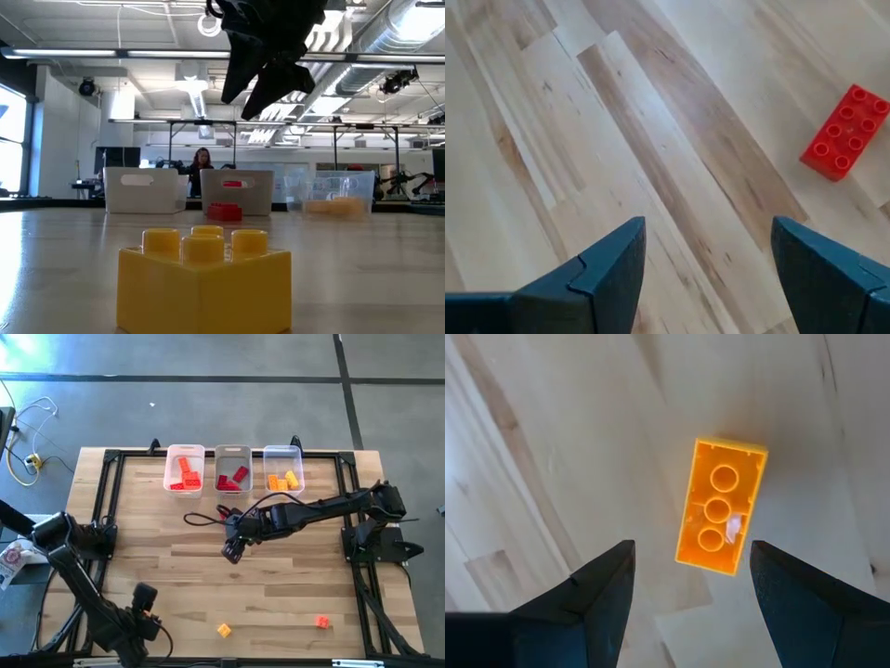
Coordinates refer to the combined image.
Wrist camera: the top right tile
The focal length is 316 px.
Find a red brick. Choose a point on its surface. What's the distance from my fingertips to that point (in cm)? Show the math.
Where the fingertips would meet: at (713, 229), depth ≈ 10.9 cm
Red brick: at (846, 133), depth ≈ 22.1 cm
Forward = object depth - fingertip depth = 22.1 - 10.9 = 11.2 cm
Right of the fingertips ≈ 10.5 cm
Down from the fingertips ≈ -4.9 cm
Straight-line distance = sqrt(forward^2 + right^2 + down^2) = sqrt(11.2^2 + 10.5^2 + (-4.9)^2) = 16.1 cm
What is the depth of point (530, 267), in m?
0.258
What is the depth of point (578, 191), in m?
0.264
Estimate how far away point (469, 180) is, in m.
0.282
